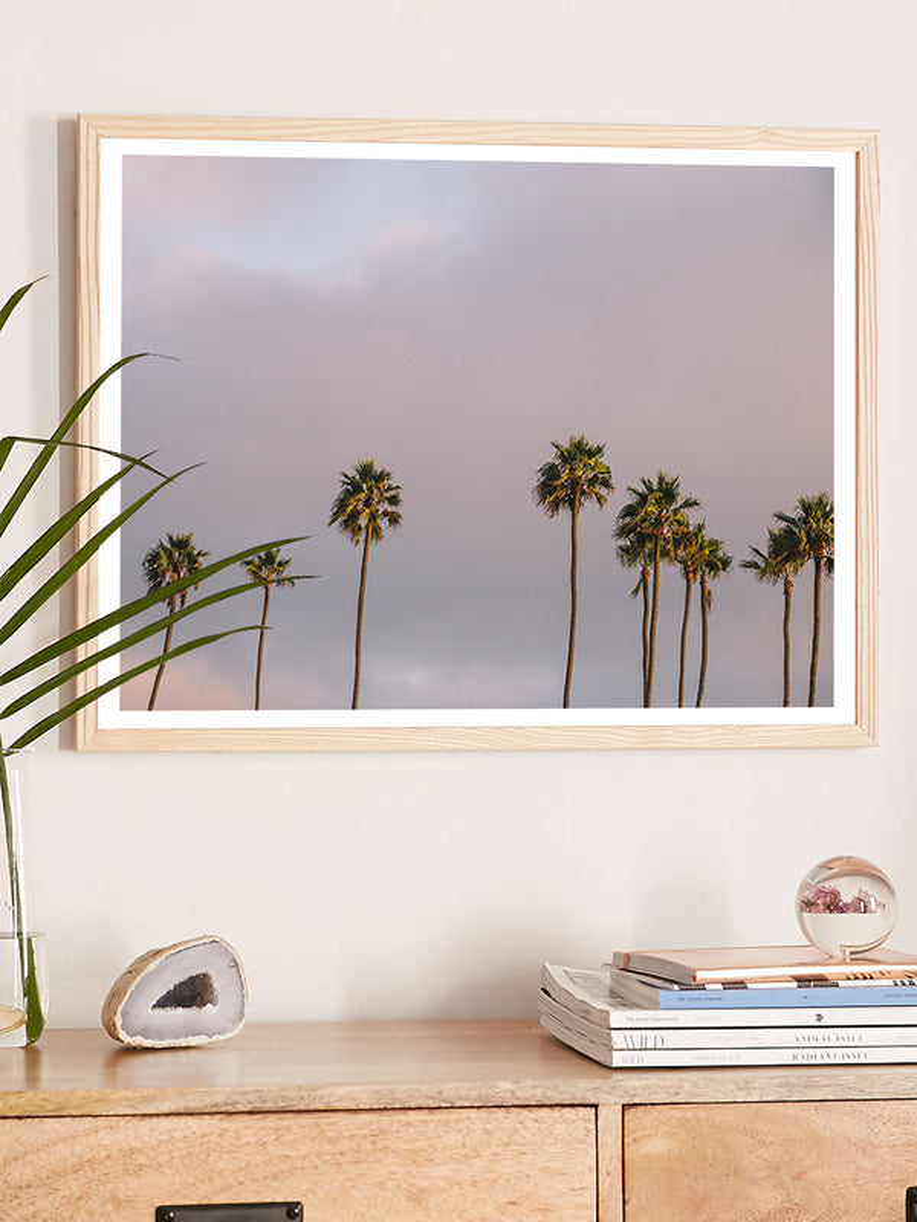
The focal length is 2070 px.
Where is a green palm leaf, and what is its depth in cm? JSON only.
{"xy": [119, 682], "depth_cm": 168.3}
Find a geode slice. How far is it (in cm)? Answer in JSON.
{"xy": [178, 996], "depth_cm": 168.2}
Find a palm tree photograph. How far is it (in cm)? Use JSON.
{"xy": [491, 434], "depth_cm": 185.7}
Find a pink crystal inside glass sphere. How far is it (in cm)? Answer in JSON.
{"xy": [845, 906], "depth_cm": 169.8}
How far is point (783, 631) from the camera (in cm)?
187.6
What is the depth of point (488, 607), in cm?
185.3
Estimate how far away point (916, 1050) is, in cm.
161.0
